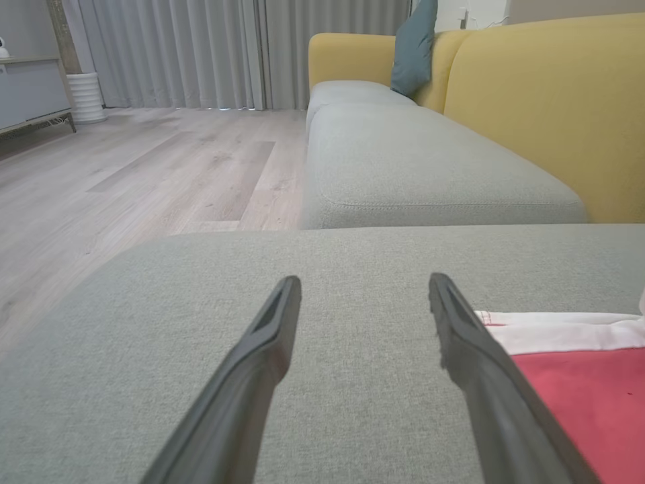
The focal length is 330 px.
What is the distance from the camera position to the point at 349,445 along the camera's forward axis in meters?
0.175

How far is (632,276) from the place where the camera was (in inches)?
11.11

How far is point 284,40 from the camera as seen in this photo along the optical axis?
3284 mm

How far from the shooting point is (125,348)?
0.255 m

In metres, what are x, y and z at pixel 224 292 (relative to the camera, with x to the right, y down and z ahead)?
(-0.086, 0.046, 0.303)

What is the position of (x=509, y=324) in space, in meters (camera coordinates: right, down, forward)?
(0.137, 0.060, 0.223)

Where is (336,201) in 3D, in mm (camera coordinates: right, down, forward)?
(27, -72, 590)

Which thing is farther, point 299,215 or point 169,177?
point 169,177

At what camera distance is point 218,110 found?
340.8 centimetres

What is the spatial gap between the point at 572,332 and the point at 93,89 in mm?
3523

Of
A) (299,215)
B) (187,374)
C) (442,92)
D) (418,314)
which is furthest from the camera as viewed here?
(442,92)

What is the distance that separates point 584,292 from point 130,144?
254.2 cm

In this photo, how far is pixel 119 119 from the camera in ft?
9.773

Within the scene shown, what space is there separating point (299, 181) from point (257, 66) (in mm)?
2255

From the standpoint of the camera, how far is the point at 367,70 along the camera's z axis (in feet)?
8.325

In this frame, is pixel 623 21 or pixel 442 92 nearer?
pixel 623 21

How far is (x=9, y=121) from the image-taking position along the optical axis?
2.025 meters

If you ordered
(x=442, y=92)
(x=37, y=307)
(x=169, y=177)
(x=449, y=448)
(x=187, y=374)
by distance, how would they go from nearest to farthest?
(x=449, y=448) → (x=187, y=374) → (x=37, y=307) → (x=442, y=92) → (x=169, y=177)

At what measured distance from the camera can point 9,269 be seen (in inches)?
40.22

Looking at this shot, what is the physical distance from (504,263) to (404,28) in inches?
76.83

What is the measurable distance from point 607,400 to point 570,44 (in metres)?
0.877

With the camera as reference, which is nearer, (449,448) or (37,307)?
(449,448)

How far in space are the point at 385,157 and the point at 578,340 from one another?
1.825 ft
